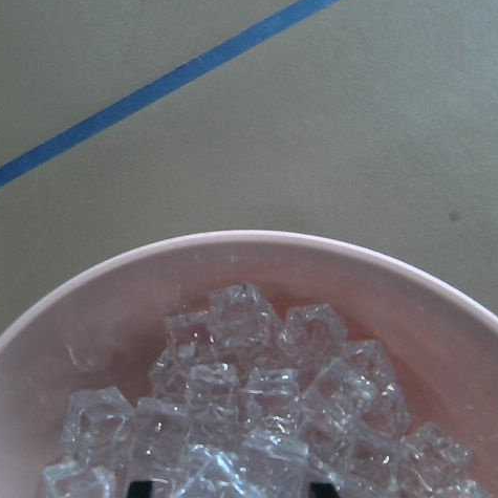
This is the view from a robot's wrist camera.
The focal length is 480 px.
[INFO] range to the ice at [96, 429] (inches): 8
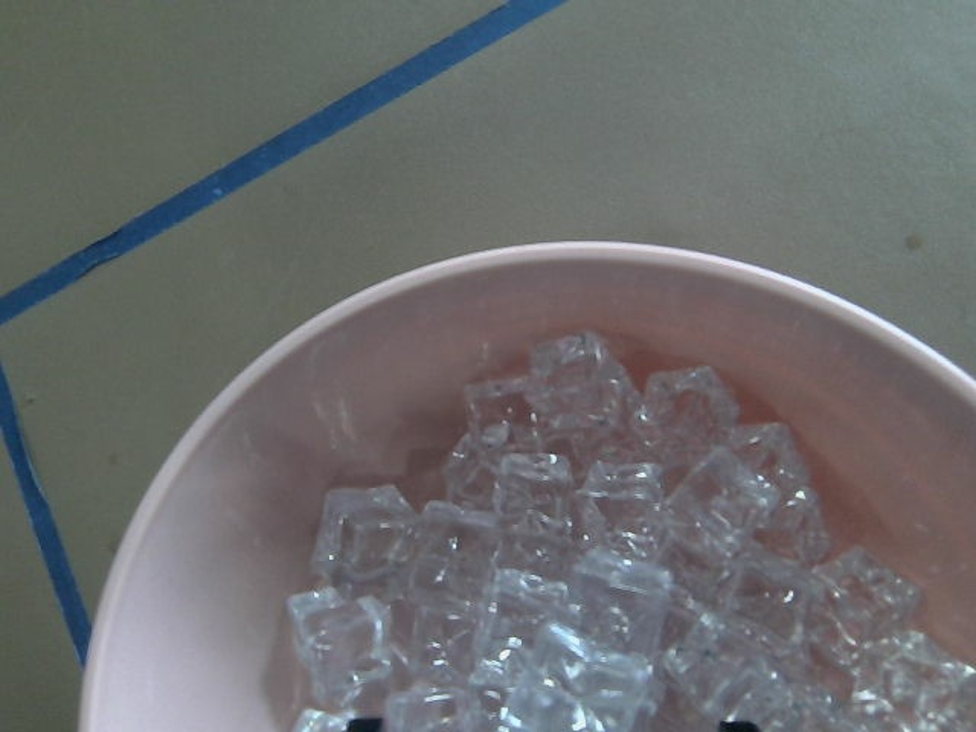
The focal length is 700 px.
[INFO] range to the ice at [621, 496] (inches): 7
